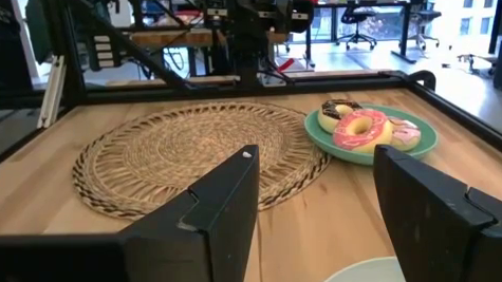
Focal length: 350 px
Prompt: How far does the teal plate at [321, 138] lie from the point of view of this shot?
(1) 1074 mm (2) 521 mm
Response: (2)

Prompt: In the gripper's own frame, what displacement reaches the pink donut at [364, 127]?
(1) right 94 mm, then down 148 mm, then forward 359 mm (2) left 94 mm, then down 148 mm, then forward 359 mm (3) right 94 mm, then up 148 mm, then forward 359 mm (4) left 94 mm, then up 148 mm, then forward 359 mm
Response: (1)

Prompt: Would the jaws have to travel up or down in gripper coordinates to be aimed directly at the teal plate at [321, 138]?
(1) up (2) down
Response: (2)

